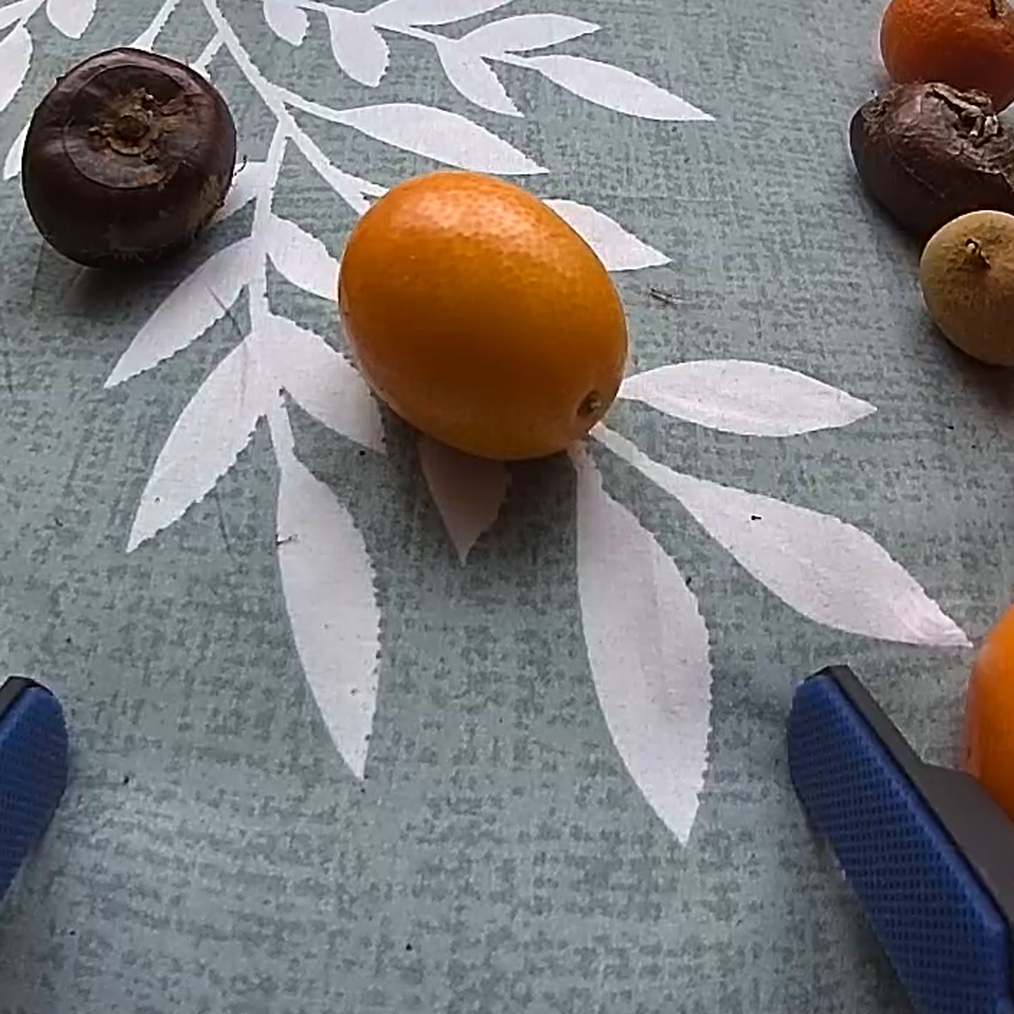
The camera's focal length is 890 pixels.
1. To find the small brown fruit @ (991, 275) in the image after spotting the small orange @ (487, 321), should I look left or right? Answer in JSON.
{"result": "right"}
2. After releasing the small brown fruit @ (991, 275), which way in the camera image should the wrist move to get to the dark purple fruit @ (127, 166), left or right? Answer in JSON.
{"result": "left"}
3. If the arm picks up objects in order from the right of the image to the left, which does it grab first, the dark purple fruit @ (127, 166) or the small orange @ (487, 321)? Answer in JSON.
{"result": "the small orange"}
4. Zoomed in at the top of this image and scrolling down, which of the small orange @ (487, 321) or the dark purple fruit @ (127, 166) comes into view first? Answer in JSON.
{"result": "the dark purple fruit"}
